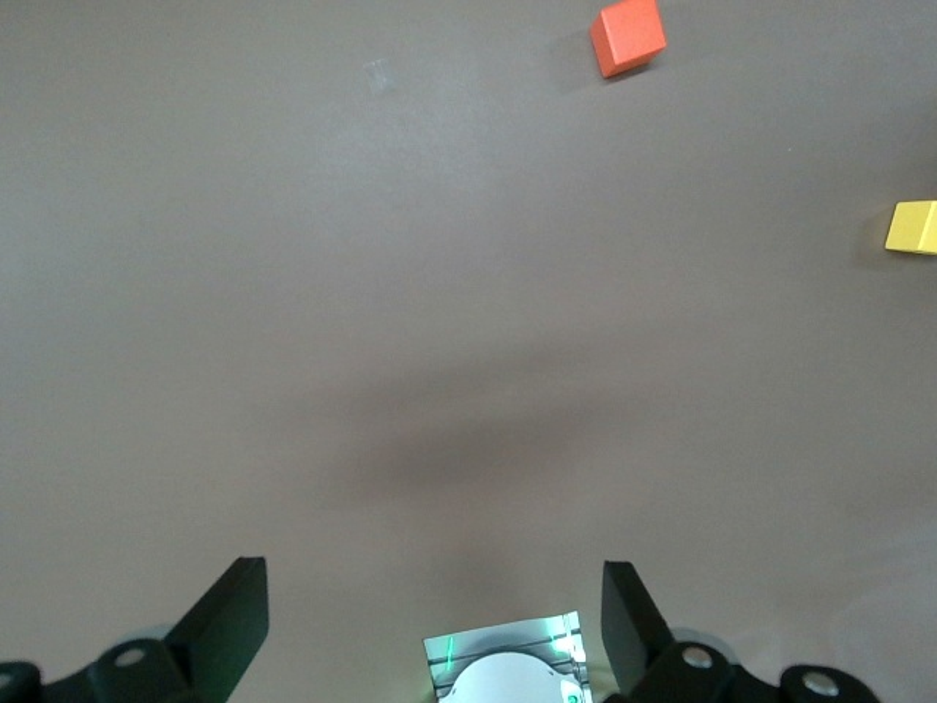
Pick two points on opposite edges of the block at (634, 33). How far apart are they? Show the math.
Physical span ≈ 6.3 cm
Edges: (593, 45), (662, 25)
Span in pixels = √((662 − 593)² + (45 − 25)²) = 72 px
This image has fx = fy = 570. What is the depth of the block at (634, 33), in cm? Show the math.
Distance from the camera = focal length × physical span ÷ span in pixels = 570 × 6.3 ÷ 72 = 49.9 cm
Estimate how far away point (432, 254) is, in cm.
59.6
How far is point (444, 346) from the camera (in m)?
0.619
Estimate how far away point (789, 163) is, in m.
0.586
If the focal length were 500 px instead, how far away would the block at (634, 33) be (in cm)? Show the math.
Distance from the camera = focal length × physical span ÷ span in pixels = 500 × 6.3 ÷ 72 = 43.8 cm
